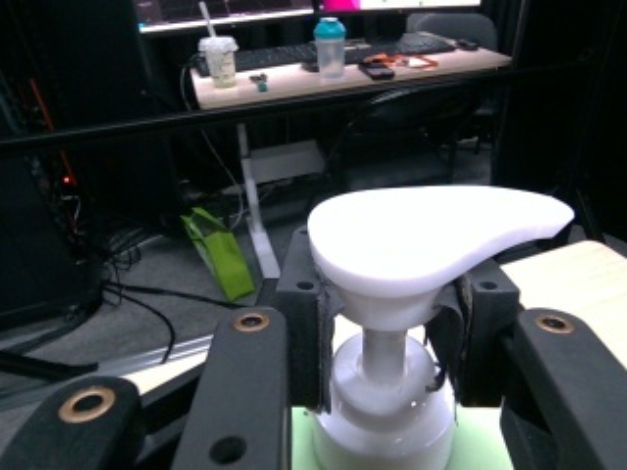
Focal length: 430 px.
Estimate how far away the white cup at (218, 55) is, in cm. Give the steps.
True size ≈ 12.8 cm
Edge pixels: (218, 38), (218, 87)
Size in pixels = 87 - 38 = 49 px
Depth = focal length · true size / size in pixels = 430 · 12.8 / 49 = 112.3 cm
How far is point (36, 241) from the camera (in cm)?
130.4
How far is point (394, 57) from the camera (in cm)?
138.5
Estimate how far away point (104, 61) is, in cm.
133.8
